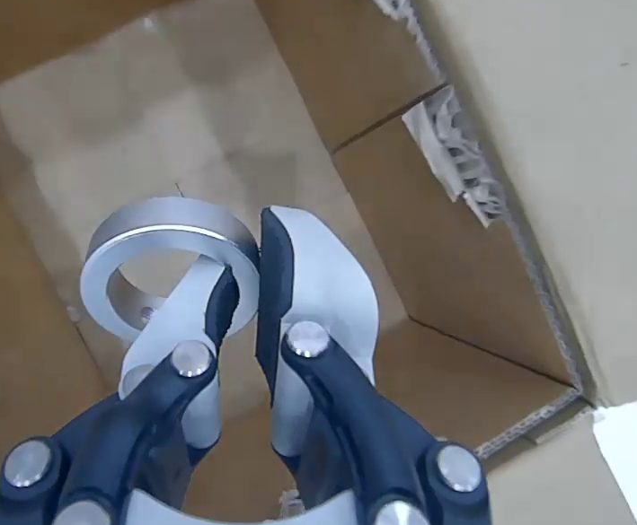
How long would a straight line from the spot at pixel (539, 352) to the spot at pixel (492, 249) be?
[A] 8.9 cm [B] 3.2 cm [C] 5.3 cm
[C]
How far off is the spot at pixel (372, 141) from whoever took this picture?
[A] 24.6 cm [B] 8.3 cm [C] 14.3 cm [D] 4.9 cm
[A]
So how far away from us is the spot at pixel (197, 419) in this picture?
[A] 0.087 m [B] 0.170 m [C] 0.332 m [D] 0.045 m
[A]
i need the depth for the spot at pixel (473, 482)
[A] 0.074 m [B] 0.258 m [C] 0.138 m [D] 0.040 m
[A]
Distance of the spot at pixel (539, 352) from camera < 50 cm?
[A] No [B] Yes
[B]
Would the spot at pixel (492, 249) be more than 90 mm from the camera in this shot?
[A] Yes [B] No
[A]
